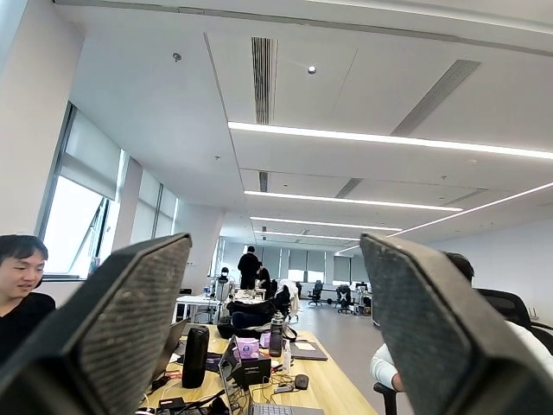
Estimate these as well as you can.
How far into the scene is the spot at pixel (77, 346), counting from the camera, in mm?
51 mm.
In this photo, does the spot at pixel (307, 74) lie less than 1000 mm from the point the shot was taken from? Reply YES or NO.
NO.
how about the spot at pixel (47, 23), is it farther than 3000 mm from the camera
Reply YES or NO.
NO.
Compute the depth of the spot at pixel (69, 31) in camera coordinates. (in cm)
163.7 cm.
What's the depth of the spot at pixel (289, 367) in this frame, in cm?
124.3 cm.
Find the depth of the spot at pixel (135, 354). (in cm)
6.6 cm.
